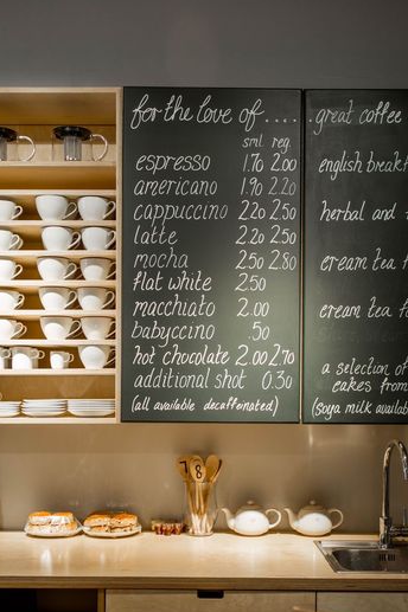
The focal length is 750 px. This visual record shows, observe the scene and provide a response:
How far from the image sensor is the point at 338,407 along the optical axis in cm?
270

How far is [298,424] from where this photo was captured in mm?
2831

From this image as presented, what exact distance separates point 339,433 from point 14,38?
2.09 metres

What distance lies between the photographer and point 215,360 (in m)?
2.73

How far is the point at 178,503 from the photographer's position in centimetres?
300

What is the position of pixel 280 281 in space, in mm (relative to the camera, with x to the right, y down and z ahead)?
(280, -91, 2733)

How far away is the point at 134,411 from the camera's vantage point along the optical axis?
8.93 ft

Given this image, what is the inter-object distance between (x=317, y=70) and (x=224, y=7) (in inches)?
18.0

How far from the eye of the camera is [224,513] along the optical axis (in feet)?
9.71

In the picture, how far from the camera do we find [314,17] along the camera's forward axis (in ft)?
10.1

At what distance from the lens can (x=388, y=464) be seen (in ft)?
9.11

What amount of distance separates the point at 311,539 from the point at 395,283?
102cm

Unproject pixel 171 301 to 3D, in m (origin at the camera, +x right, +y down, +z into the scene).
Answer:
(-0.12, -0.02, 2.74)

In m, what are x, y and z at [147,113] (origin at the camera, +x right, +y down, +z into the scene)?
(-0.21, -0.71, 2.76)

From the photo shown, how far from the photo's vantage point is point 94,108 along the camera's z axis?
292 centimetres

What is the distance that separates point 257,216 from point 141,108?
1.91 feet

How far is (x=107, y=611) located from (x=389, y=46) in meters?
2.40

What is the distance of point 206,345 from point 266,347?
22 cm
